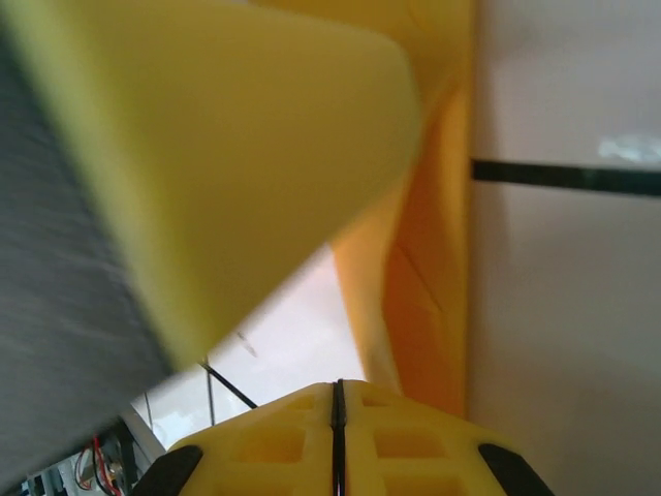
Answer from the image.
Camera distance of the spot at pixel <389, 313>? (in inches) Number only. 3.9
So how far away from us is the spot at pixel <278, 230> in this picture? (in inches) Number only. 1.7
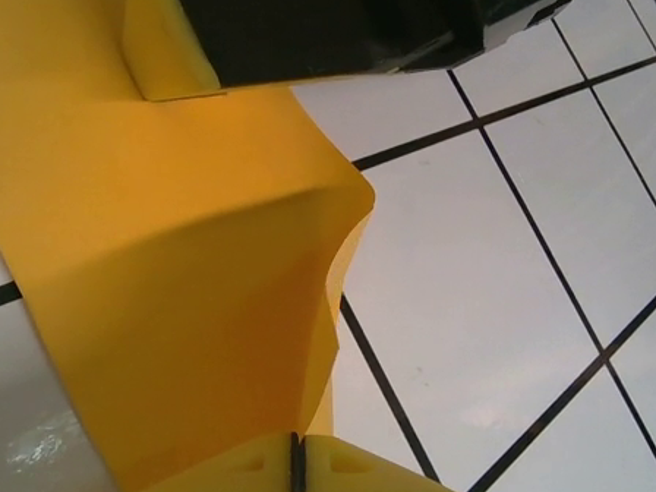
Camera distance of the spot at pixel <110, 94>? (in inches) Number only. 5.5
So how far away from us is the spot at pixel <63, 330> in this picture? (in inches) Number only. 4.6
